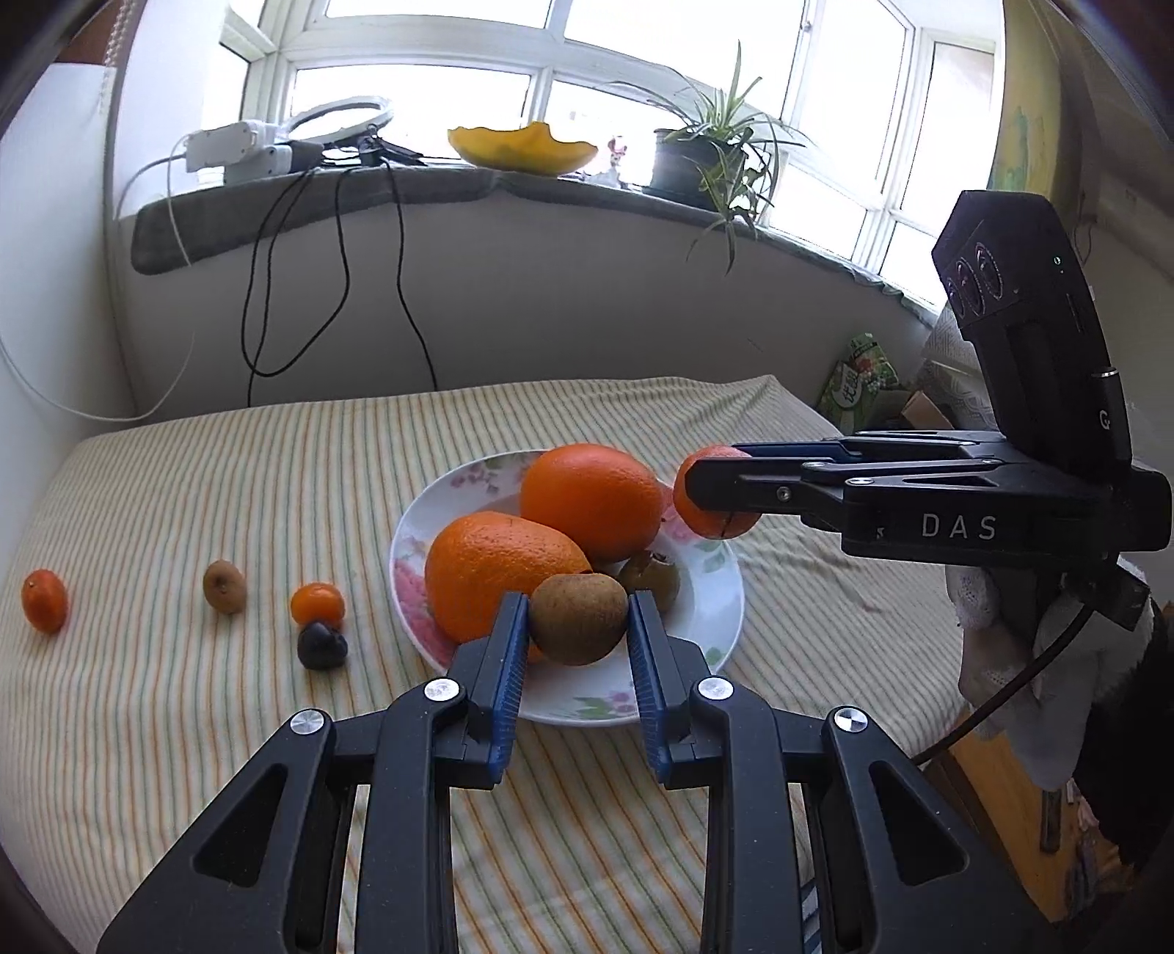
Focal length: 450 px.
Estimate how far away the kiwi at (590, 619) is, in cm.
11.1
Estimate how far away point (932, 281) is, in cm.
134.4
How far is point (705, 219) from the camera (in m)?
0.504
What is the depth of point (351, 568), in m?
0.222
